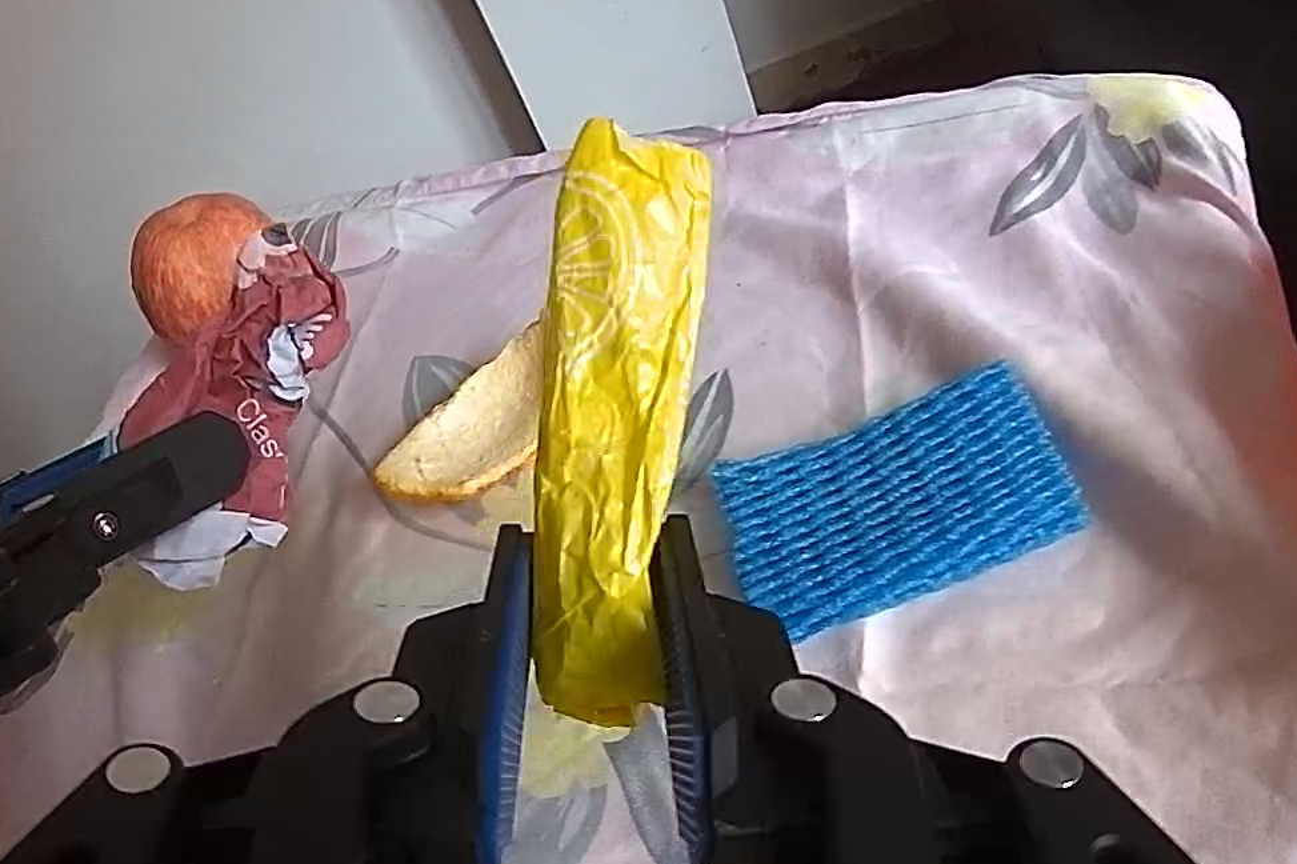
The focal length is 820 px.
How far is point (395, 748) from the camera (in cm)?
7.4
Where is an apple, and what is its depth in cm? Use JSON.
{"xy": [183, 264], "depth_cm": 34.3}
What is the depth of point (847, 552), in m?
0.190
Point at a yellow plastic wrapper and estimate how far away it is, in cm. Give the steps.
Pixel: (635, 203)
Edge pixels: (540, 415), (681, 430)
Span in pixels = sqrt((681 - 540)**2 + (430 - 415)**2) = 142 px
Real span ~ 2.0 cm
Distance from the camera = focal length * real span / span in pixels = 820 * 2.0 / 142 = 11.5 cm
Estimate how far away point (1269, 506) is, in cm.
14.2
